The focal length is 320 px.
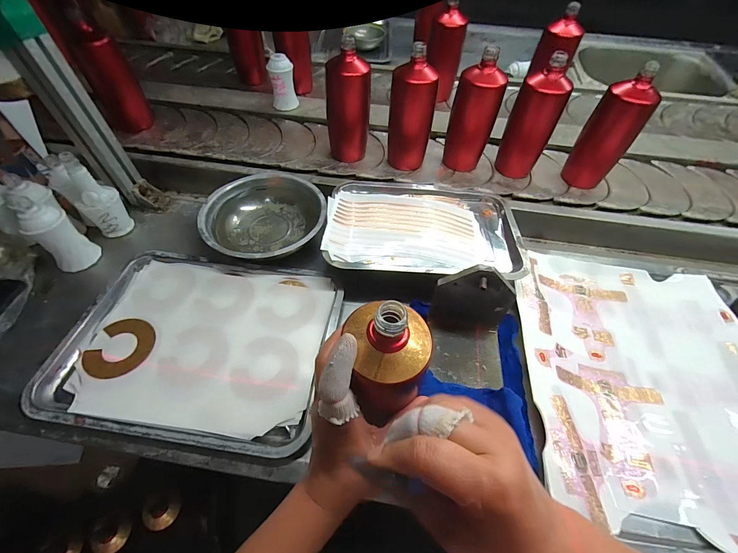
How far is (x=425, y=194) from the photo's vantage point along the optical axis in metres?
0.583

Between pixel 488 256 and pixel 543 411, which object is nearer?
pixel 543 411

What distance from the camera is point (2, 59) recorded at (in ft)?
1.380

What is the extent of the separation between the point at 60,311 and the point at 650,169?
110.1 centimetres

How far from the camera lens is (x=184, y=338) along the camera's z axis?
17.40 inches

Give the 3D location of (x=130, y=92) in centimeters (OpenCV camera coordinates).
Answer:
(-51.0, -39.3, 69.3)

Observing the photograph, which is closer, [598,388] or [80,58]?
[598,388]

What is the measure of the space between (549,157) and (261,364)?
0.717 meters

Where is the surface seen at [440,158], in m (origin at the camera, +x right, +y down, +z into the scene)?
(0.151, -0.250, 0.687)

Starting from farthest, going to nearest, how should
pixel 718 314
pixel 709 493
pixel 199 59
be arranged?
pixel 199 59 → pixel 718 314 → pixel 709 493

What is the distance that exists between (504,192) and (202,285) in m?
0.567

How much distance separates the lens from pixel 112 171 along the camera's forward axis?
0.552 meters

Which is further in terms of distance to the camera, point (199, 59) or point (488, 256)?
point (199, 59)

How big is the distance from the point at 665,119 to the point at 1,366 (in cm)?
140.6

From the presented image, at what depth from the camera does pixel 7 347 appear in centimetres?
43.7

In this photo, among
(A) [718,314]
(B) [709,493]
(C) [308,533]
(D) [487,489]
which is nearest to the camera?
(D) [487,489]

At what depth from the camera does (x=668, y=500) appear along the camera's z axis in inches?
13.60

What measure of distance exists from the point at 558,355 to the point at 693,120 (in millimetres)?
872

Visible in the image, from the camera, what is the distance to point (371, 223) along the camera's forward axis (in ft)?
1.689

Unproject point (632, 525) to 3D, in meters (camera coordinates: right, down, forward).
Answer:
(0.266, 0.251, 0.327)

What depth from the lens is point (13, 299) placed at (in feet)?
1.561

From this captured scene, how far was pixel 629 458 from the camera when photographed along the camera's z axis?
14.49 inches

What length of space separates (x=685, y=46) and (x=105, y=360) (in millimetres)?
1925
